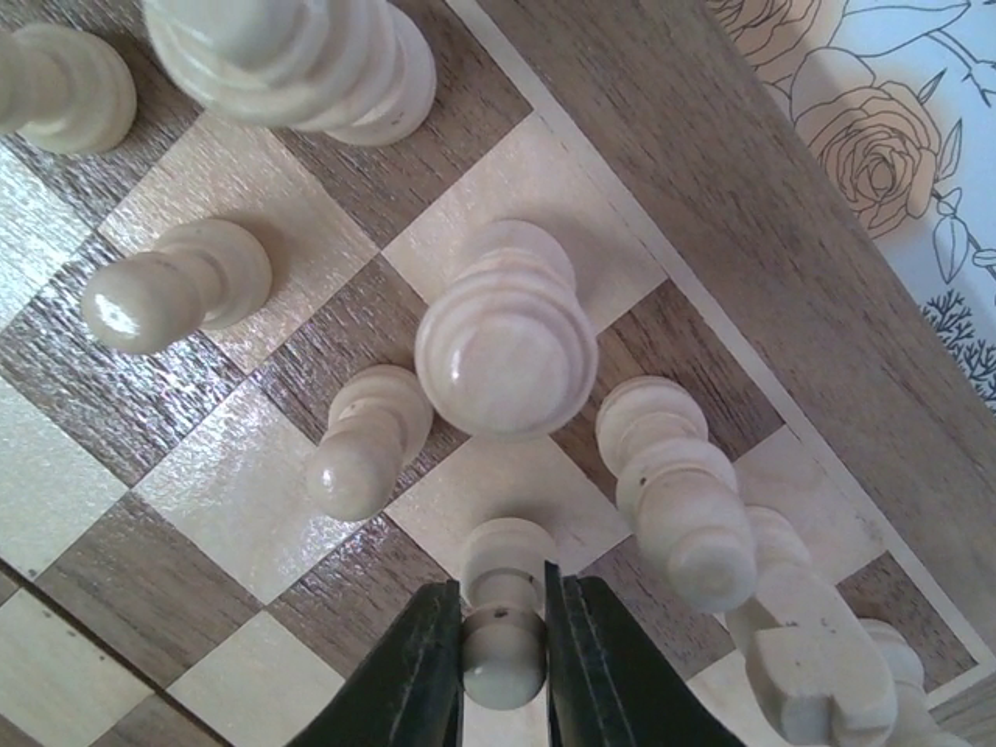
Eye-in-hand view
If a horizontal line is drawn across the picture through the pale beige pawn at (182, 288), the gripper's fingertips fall below it.
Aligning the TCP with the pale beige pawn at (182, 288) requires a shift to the left.
